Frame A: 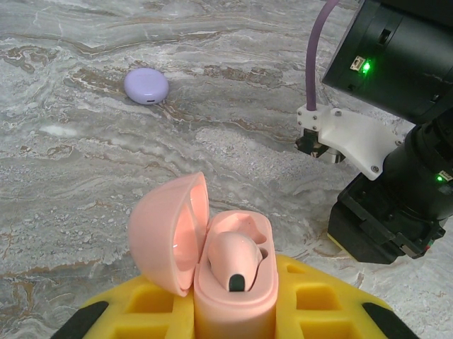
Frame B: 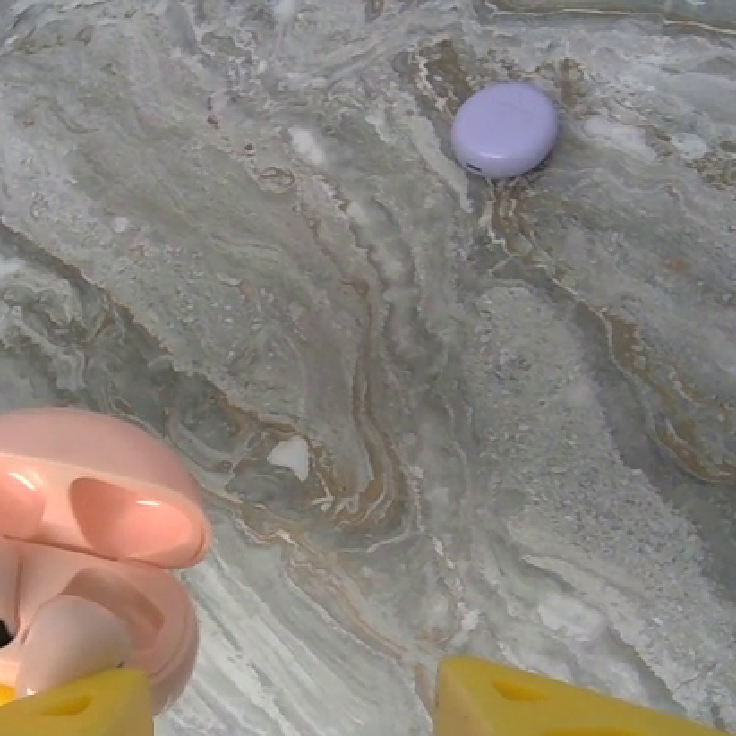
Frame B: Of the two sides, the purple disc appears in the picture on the right.
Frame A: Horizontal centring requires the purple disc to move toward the right.
